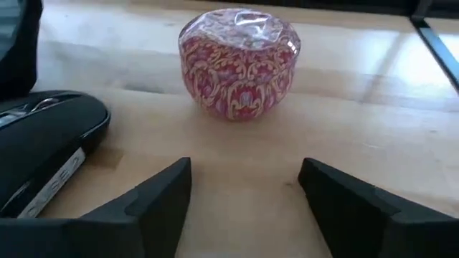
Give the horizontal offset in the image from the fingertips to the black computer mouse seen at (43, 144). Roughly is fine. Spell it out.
left by nine centimetres
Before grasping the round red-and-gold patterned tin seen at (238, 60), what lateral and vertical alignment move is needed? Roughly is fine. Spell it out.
left by one centimetre, then up by five centimetres
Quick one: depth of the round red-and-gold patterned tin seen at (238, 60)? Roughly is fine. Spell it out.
eleven centimetres
